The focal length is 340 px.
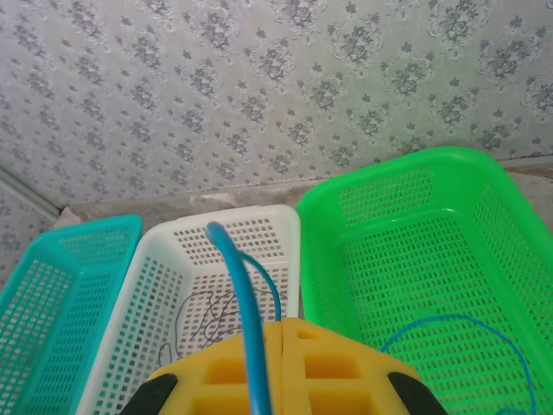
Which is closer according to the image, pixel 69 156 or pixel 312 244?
pixel 312 244

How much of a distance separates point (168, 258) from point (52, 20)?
0.381 m

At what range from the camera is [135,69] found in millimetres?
512

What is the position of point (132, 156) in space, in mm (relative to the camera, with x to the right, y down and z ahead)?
(-295, -104, 685)

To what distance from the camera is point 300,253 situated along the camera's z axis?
419 millimetres

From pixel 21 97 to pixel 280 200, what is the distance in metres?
0.502

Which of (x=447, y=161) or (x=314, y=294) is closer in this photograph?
(x=314, y=294)

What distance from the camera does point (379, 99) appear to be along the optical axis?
48.7 centimetres

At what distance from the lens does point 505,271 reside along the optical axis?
1.331 feet

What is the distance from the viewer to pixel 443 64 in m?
0.430

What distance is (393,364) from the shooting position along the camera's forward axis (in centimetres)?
6.6

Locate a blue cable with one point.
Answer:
(246, 311)

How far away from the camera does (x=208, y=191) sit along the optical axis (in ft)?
2.383

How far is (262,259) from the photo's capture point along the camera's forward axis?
1.773ft

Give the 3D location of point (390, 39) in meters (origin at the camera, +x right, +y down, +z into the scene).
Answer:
(0.139, -0.209, 0.415)

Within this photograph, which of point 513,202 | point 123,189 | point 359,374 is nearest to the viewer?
point 359,374

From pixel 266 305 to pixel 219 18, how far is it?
1.304 ft

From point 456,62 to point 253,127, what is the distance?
30.8 cm
